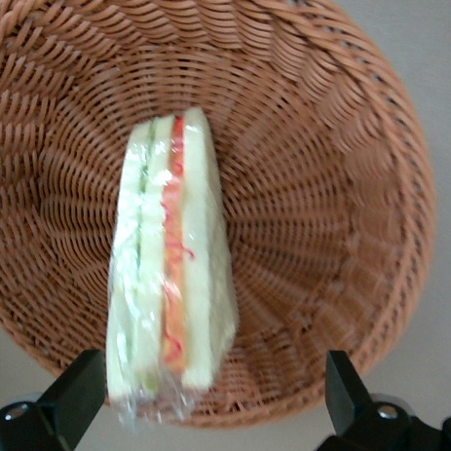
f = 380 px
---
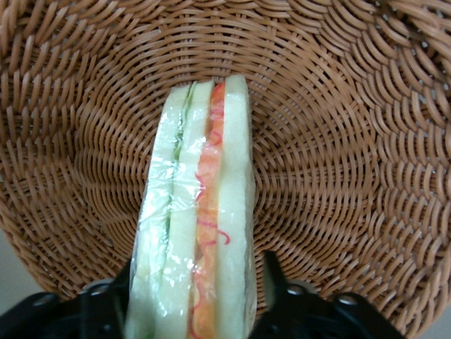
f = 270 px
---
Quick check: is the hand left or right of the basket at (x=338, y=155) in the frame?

Left

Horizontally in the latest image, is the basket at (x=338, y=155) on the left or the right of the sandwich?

Right

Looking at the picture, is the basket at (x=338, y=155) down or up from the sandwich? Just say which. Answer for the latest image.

Up

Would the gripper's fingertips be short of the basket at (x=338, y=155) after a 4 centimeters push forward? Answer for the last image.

No

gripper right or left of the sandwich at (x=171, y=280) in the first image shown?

Right

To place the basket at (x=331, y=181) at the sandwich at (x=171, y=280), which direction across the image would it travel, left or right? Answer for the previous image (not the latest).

Left

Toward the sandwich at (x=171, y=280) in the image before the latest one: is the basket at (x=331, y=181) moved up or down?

Down

